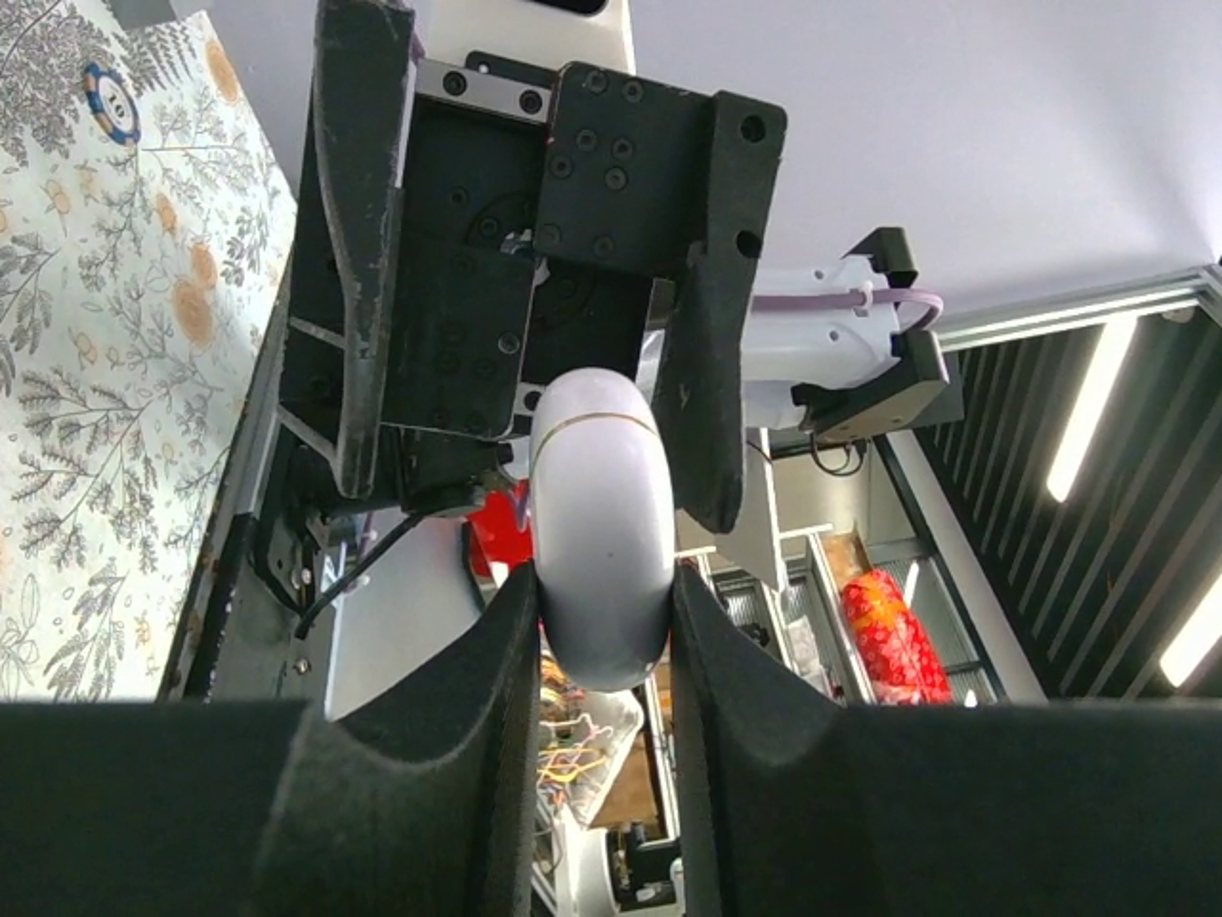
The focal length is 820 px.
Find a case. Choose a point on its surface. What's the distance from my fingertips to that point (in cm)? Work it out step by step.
Where the fingertips would meet: at (612, 571), depth ≈ 14.9 cm
Case: at (598, 516), depth ≈ 12.3 cm
Forward = object depth - fingertip depth = 12.3 - 14.9 = -2.6 cm
Right of the fingertips ≈ -0.2 cm
Down from the fingertips ≈ -1.1 cm
Total distance = sqrt(forward^2 + right^2 + down^2) = sqrt((-2.6)^2 + (-0.2)^2 + (-1.1)^2) = 2.8 cm
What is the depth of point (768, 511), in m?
1.184
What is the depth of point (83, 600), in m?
0.334
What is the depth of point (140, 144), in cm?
44.6
